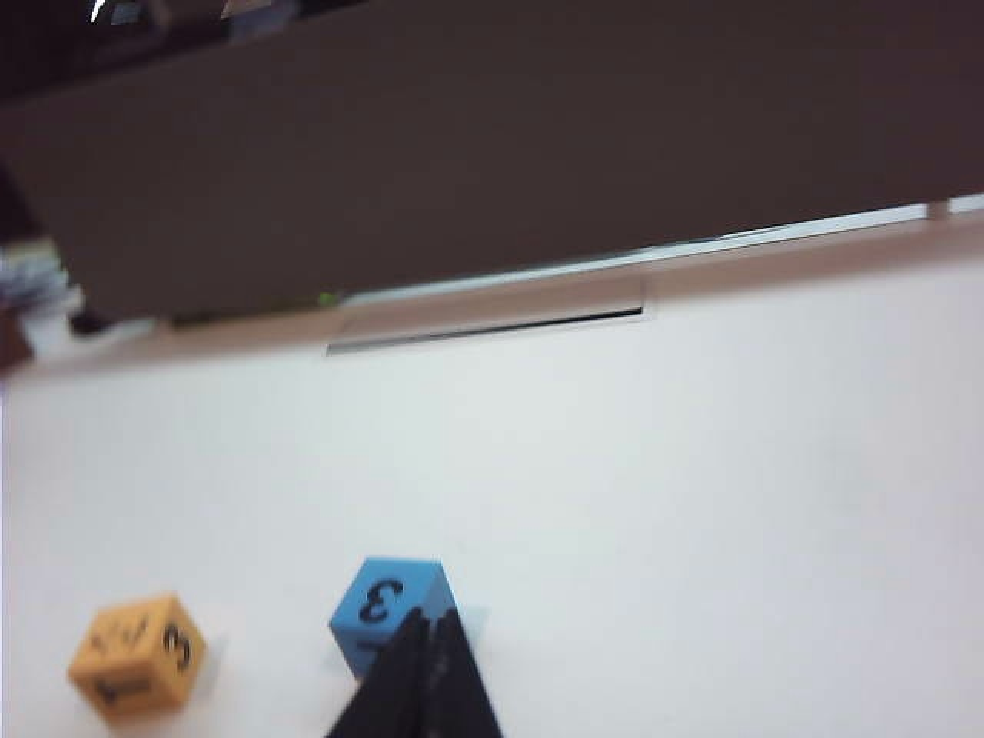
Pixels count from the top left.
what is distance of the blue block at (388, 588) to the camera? 39.5 centimetres
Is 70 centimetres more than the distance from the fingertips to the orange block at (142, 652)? Yes
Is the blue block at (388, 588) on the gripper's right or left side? Left
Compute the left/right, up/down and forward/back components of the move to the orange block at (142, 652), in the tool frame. 19.6 centimetres left, then 26.1 centimetres down, then 18.6 centimetres forward
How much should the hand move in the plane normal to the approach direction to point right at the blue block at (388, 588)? 5.9 centimetres left, then 23.1 centimetres down
